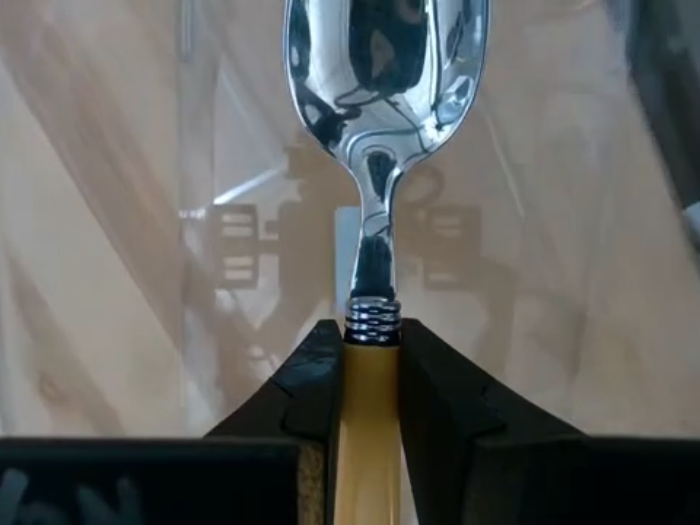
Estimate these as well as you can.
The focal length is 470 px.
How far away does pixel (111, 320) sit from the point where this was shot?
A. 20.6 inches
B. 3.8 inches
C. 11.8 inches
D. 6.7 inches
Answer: D
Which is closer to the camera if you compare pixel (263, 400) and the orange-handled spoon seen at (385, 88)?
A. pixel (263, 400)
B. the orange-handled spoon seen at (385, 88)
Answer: A
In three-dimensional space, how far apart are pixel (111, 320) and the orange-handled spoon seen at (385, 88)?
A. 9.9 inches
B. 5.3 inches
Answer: B
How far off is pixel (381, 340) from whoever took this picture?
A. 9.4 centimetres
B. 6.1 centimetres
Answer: A
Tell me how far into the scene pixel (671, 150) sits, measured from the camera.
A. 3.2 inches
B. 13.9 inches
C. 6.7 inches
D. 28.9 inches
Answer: C
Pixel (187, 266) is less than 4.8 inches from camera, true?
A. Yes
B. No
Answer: B
